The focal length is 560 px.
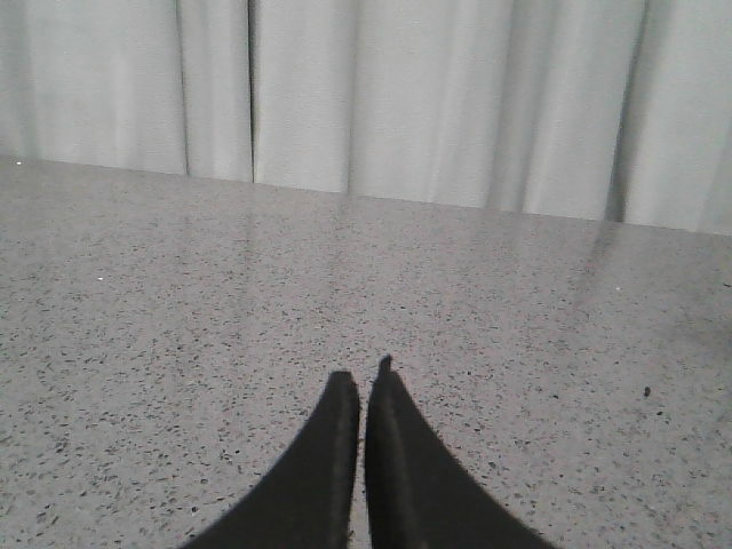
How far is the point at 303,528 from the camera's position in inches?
2.50

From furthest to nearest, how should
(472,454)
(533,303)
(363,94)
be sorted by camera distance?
(363,94) > (533,303) > (472,454)

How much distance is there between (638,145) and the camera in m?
0.621

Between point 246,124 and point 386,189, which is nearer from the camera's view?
point 246,124

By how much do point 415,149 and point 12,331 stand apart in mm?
440

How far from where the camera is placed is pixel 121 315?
335mm

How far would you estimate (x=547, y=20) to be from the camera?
589 millimetres

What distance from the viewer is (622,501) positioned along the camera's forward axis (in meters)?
0.235

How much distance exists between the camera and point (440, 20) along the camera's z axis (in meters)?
0.591

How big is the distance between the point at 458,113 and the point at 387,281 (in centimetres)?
25.2

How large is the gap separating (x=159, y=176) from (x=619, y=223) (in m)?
0.506

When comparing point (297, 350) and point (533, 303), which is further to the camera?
point (533, 303)

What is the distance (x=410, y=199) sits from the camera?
2.153ft

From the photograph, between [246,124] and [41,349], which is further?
[246,124]

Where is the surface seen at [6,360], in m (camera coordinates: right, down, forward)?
(-0.179, 0.054, 0.283)

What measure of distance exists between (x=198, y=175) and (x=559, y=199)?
1.321ft

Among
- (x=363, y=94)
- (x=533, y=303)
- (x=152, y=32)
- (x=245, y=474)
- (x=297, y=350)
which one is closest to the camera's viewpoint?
(x=245, y=474)

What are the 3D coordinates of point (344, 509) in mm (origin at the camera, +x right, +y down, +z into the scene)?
(-3, 31, 69)

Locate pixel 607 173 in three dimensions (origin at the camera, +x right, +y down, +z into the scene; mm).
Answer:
(265, -86, 624)

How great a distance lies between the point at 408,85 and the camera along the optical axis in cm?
61.5

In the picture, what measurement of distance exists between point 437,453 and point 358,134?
22.72 inches

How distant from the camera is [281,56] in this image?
0.577 meters

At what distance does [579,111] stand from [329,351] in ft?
1.382
